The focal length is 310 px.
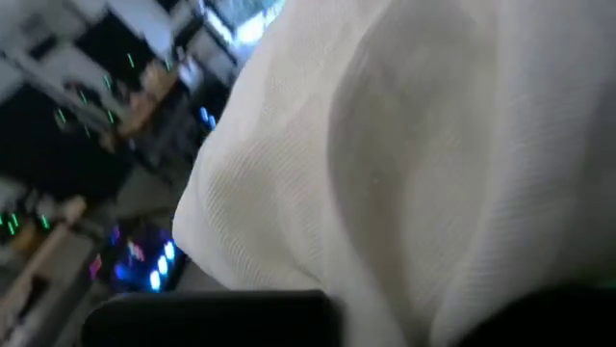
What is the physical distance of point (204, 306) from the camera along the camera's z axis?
0.116ft

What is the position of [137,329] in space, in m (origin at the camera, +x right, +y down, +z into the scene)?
(-0.020, 0.018, 0.036)

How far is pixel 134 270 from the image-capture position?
2.316 m

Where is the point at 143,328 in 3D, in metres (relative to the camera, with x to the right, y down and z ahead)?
(-0.020, 0.018, 0.036)

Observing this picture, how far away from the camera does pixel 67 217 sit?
2374 mm

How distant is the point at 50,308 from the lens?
92.30 inches

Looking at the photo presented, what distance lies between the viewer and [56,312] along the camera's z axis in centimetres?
236.6

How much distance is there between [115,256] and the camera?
2270mm

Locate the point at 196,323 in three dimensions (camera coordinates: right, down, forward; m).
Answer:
(-0.013, 0.017, 0.036)

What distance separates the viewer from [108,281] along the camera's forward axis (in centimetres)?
217.0

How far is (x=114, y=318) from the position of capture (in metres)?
0.036

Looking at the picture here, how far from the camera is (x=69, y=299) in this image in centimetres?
239.7
